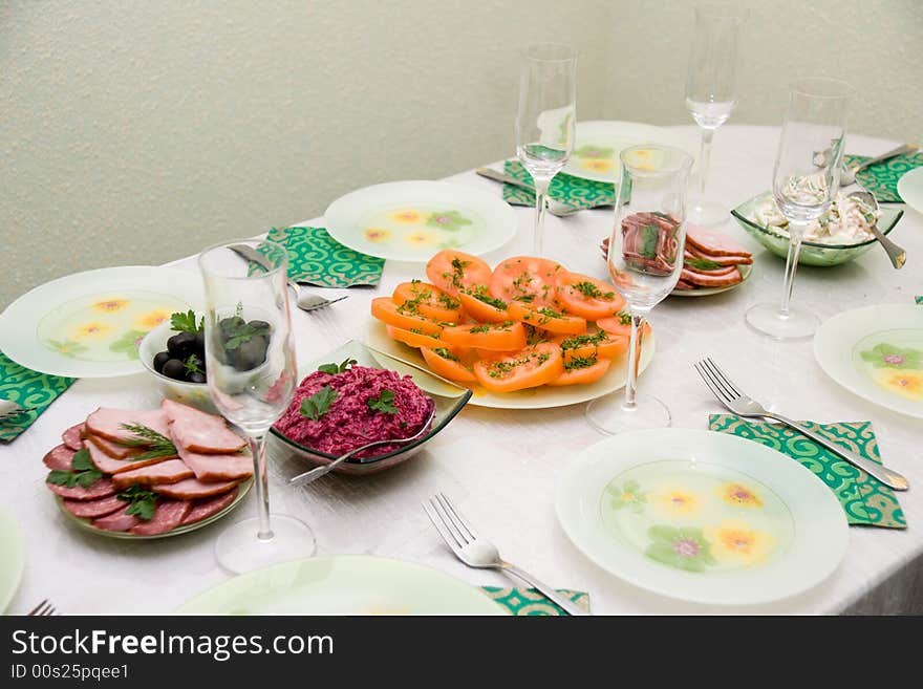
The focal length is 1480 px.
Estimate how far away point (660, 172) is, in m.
1.11
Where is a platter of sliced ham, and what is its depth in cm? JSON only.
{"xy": [148, 471], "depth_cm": 105.0}
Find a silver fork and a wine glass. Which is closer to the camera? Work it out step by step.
Silver fork: pixel (758, 410), depth: about 120.9 cm
Wine glass: pixel (252, 388), depth: about 97.6 cm
Compare the depths: 97.6 < 120.9
Answer: wine glass
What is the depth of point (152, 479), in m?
1.04
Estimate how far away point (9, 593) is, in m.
0.99
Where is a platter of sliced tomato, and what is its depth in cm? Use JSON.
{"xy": [511, 329], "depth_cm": 122.8}
